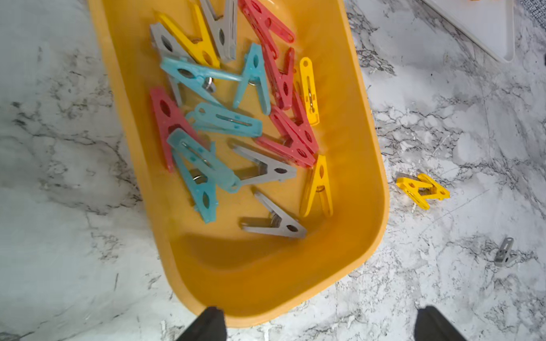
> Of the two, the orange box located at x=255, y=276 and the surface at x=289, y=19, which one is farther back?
surface at x=289, y=19
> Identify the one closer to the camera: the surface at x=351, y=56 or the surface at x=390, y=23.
surface at x=351, y=56
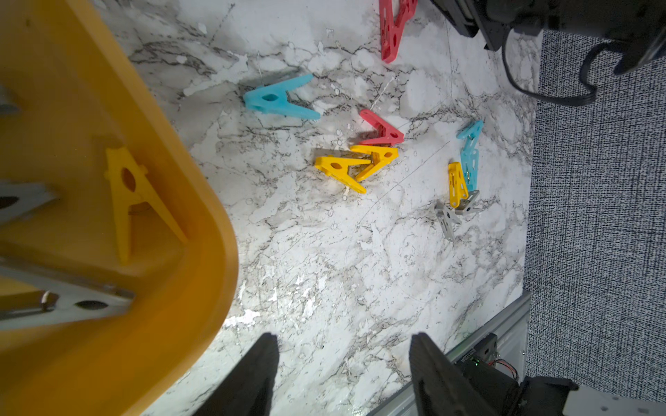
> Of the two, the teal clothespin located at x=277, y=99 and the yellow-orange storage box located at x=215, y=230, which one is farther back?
teal clothespin
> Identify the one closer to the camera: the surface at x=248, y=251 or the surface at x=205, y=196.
surface at x=205, y=196
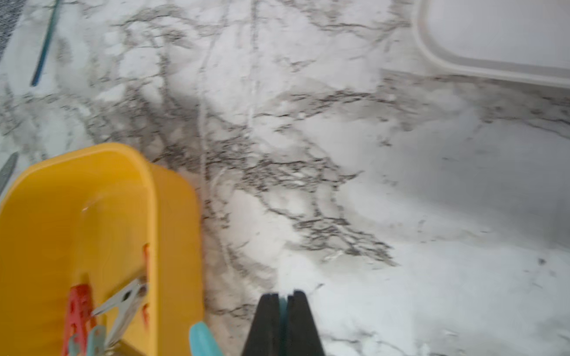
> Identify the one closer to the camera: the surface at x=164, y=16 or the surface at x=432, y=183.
surface at x=432, y=183
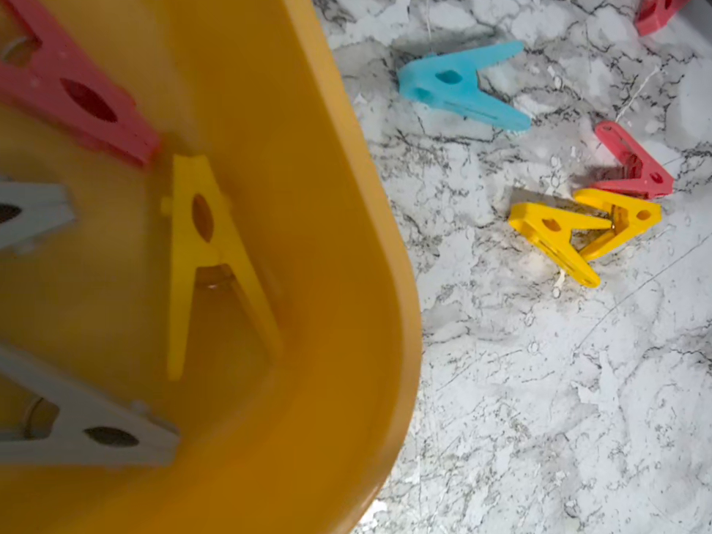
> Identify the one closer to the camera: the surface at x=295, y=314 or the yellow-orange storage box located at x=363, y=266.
yellow-orange storage box located at x=363, y=266
